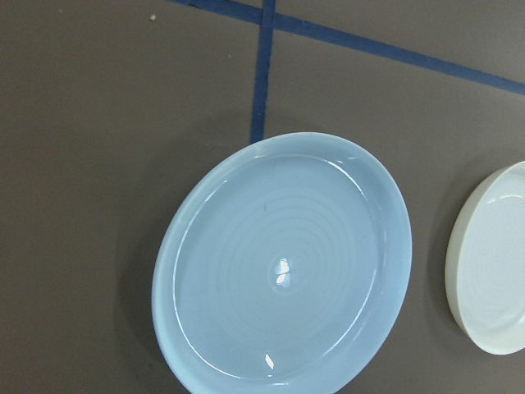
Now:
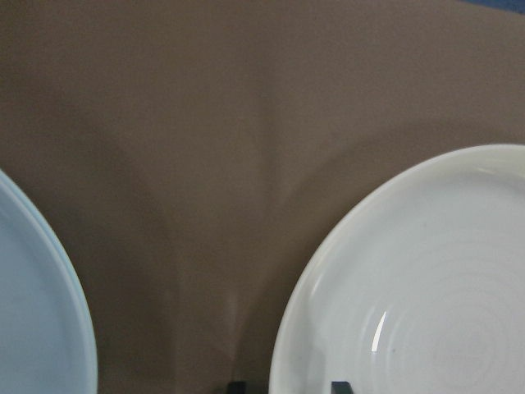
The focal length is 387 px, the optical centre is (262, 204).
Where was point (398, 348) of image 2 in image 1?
[485, 246]
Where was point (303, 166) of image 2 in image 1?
[453, 166]
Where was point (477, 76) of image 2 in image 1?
[510, 124]
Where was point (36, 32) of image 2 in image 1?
[368, 108]
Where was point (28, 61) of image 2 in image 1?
[365, 121]
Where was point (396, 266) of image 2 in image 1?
[486, 209]
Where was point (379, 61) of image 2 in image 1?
[479, 118]
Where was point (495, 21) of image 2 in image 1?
[517, 99]
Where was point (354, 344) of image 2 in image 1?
[472, 245]
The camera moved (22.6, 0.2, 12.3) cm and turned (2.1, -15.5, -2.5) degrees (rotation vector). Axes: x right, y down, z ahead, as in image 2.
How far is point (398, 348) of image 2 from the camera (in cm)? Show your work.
Match in image 1: (485, 246)
Lens distortion: small
Without the rotation = (485, 246) rotated by (-2.1, 15.5, 2.5) degrees = (654, 287)
Shift in x = 654 - 398 = 256 px
Pixels from centre = 654 - 262 = 392 px
Depth = (focal length × move right - pixels from centre × move ahead) / shift = (387 × 22.6 - 392 × 12.3) / 256 = (8746.2 - 4821.6) / 256 = 3924.6 / 256 = 15.3 cm
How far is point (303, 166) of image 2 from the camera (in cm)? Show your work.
Match in image 1: (453, 166)
Lens distortion: small
Without the rotation = (453, 166) rotated by (-2.1, 15.5, 2.5) degrees = (608, 187)
Shift in x = 608 - 303 = 305 px
Pixels from centre = 608 - 262 = 346 px
Depth = (focal length × move right - pixels from centre × move ahead) / shift = (387 × 22.6 - 346 × 12.3) / 305 = (8746.2 - 4255.8) / 305 = 4490.4 / 305 = 14.7 cm
